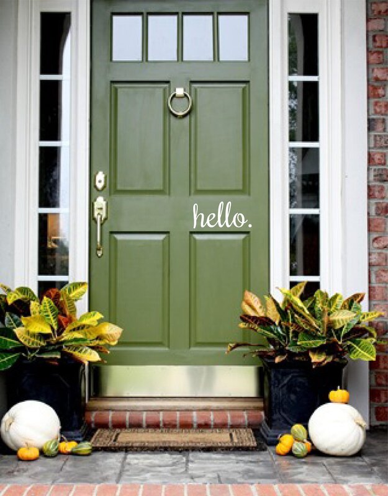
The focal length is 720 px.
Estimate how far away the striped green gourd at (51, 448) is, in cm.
323.2
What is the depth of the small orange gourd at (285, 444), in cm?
327.7
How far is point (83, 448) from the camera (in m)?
3.254
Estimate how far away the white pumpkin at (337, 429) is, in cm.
325.0
